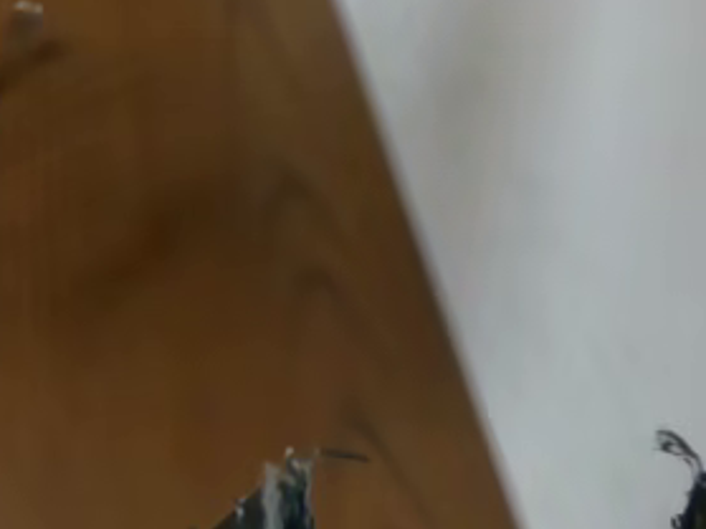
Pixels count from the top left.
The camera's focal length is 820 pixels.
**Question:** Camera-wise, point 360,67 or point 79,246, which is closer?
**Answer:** point 79,246

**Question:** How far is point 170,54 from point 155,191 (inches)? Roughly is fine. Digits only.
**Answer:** 6

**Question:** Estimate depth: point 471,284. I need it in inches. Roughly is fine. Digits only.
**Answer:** 24

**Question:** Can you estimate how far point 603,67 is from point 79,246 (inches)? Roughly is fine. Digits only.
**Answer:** 14

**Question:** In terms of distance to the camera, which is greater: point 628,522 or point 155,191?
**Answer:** point 155,191

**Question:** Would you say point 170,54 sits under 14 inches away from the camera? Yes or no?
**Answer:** No

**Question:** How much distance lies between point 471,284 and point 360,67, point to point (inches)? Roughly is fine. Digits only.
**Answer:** 10

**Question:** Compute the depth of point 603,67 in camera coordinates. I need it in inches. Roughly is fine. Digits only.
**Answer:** 19

